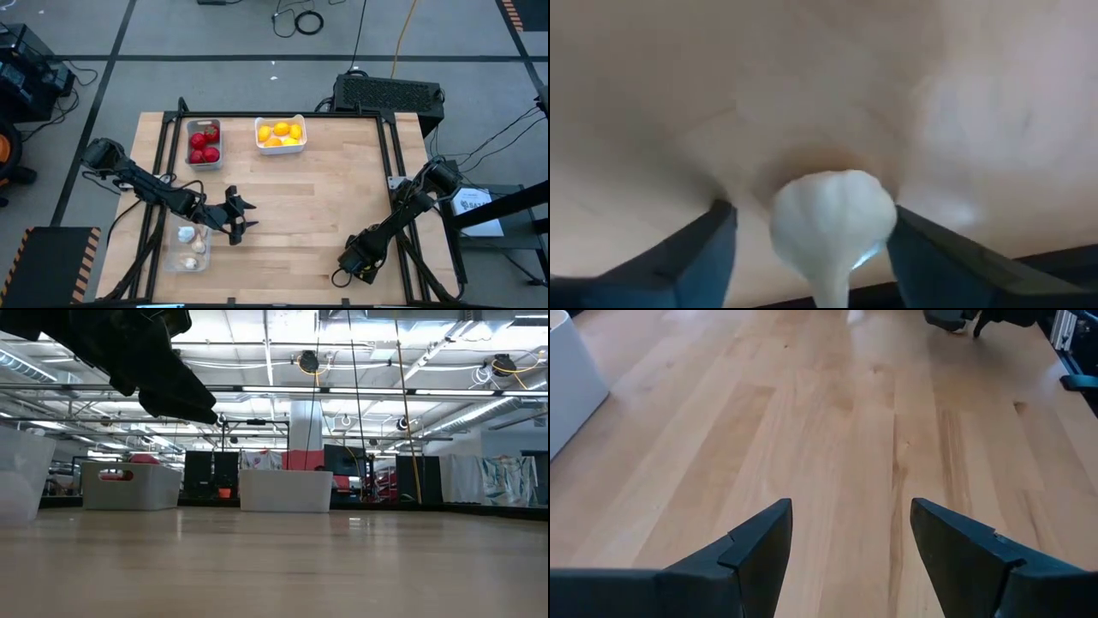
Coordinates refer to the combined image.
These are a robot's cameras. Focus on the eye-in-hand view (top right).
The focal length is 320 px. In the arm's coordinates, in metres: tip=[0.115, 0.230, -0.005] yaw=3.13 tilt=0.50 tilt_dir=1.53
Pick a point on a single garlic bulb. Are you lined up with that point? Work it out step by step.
Single garlic bulb: pixel (834, 226)
Going straight down, the gripper lands at: (814, 214)
Error right in the image ≈ 0.003 m
Error up in the image ≈ 0.021 m (as if seen from straight overhead; perspective puts the point's pixel below the landing spot)
Image right, in the arm's axes = (cos(yaw), sin(yaw)) = (cos(3.13), sin(3.13)) = (-1.000, 0.012)
Image up, in the arm's axes = (-sin(yaw), cos(yaw)) = (-0.012, -1.000)
Move = error right × image right + error up × image up = 0.003 × (-1.000, 0.012) + 0.021 × (-0.012, -1.000) = (-0.003, -0.021) m
New position = tip + move = (0.115, 0.230) + (-0.003, -0.021) = (0.112, 0.209) m
Distance to move = √((-0.003)² + (-0.021)²) = 0.021 m
Lined up (within 0.02 m)? 0.021 ≥ 0.02, so no
